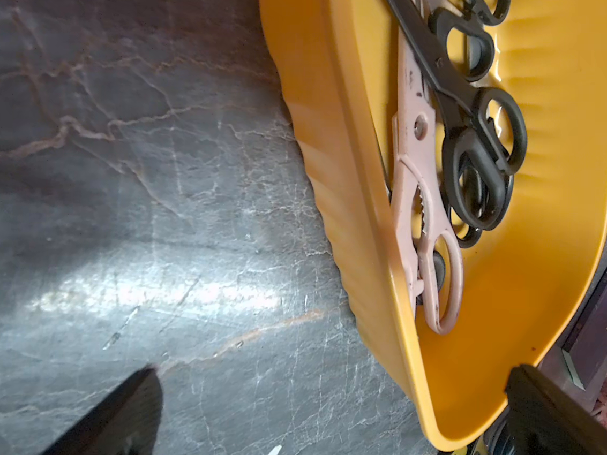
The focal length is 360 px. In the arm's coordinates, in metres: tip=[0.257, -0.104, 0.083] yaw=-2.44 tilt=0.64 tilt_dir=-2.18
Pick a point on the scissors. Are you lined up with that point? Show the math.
Scissors: at (414, 121)
Going straight down, the gripper lands at: (232, 263)
Gap right in the image ≈ 0.086 m
Gap up in the image ≈ 0.049 m
Image right, in the arm's axes = (cos(yaw), sin(yaw)) = (cos(-2.44), sin(-2.44)) = (-0.764, -0.645)
Image up, in the arm's axes = (-sin(yaw), cos(yaw)) = (0.645, -0.764)
Move = gap right * image right + gap up * image up = 0.086 * (-0.764, -0.645) + 0.049 * (0.645, -0.764) = (-0.034, -0.093) m
Target = tip + move = (0.257, -0.104) + (-0.034, -0.093) = (0.223, -0.197) m
Distance to move = sqrt((-0.034)^2 + (-0.093)^2) = 0.099 m
Lined up (within 0.02 m)? 0.099 >= 0.02, so no
